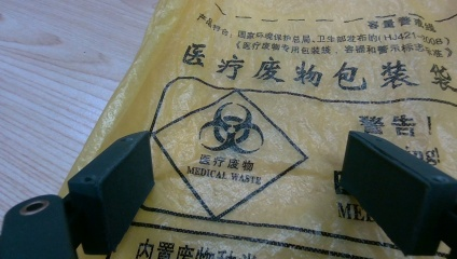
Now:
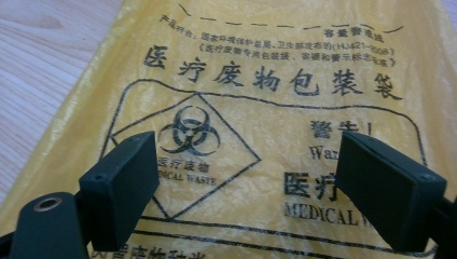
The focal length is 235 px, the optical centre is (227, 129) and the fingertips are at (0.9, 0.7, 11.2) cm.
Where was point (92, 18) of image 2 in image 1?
[90, 31]
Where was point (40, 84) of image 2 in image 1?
[44, 101]
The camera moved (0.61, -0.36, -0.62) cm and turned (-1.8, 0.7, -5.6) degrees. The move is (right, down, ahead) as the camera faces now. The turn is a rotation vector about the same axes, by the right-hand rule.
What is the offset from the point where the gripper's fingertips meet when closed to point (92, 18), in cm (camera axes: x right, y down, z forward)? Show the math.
Match in image 1: (90, 31)
Lens distortion: small
Corrected for the turn = (90, 31) rotated by (1.8, -0.7, 5.6) degrees = (95, 8)
Disparity in y = 8 - 18 = -10 px
Pixels from centre = 8 - 129 = -121 px
Depth = (focal length × move down - pixels from centre × move ahead) / disparity = (235 × (-0.36) - (-121) × (-0.62)) / (-10) = (-84.6 - 75.02) / (-10) = -159.62 / (-10) = 16.0 cm
Right of the camera = (x - centre x) × depth / focal length = (92 - 227) × 16.0 / 235 = -9.2 cm
Down from the camera = (y - centre y) × depth / focal length = (18 - 129) × 16.0 / 235 = -7.6 cm
Offset = (right, down, depth) - fingertips = (-9.2, -7.6, 16.0) - (0.9, 0.7, 11.2) = (-10.1, -8.3, 4.8) cm
Between the fingers? no
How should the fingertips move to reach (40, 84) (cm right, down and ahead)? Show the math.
Match in image 1: (44, 101)
Lens distortion: small
Corrected for the turn = (44, 101) rotated by (1.8, -0.7, 5.6) degrees = (42, 75)
Disparity in y = 75 - 84 = -9 px, too small to triangulate
Estimated depth ≈ 12.6 cm
Right of the camera ≈ -10.2 cm
Down from the camera ≈ -2.4 cm
Offset = (right, down, depth) - fingertips = (-10.2, -2.4, 12.6) - (0.9, 0.7, 11.2) = (-11.1, -3.1, 1.4) cm
Between the fingers? no
